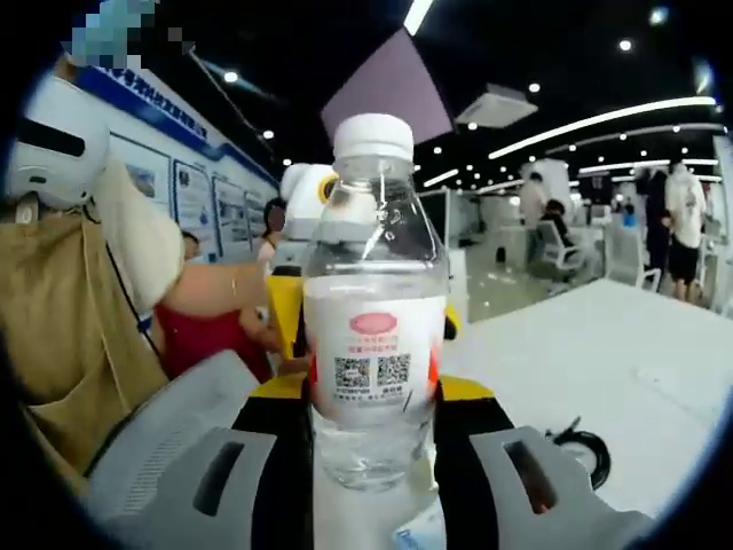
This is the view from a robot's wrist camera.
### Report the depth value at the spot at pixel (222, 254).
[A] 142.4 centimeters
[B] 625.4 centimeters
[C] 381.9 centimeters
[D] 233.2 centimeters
[D] 233.2 centimeters

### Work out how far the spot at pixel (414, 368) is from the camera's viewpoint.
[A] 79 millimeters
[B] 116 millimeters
[A] 79 millimeters

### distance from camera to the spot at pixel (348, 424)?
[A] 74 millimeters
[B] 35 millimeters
[A] 74 millimeters

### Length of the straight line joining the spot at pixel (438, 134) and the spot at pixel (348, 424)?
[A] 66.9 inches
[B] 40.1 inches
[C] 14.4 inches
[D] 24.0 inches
[D] 24.0 inches

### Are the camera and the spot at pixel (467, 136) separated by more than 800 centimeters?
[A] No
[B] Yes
[A] No

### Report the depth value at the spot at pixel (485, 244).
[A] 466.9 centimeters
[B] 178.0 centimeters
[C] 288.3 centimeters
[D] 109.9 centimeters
[A] 466.9 centimeters

